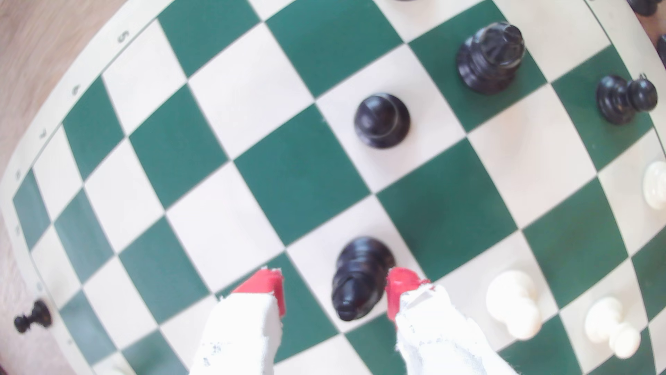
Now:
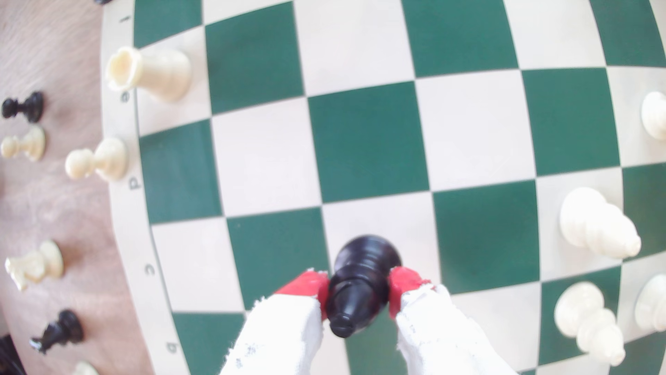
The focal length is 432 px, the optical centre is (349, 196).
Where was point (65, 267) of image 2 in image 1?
out of view
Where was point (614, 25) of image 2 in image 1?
[429, 230]
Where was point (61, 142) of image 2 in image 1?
out of view
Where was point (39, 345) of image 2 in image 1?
out of view
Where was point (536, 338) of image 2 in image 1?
out of view
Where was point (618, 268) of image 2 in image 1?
out of view
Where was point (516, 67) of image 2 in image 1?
[337, 331]
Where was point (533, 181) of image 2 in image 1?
out of view
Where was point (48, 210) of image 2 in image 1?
out of view
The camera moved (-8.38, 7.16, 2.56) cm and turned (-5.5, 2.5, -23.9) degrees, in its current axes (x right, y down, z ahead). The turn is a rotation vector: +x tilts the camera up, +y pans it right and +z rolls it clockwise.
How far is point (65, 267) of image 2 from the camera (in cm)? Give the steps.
Match in image 1: out of view, so can't triangulate
Depth by eye ≈ 17.3 cm
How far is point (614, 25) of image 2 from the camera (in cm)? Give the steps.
Match in image 1: (429, 230)
Lens distortion: too large to triangulate
Depth by eye ≈ 11.8 cm
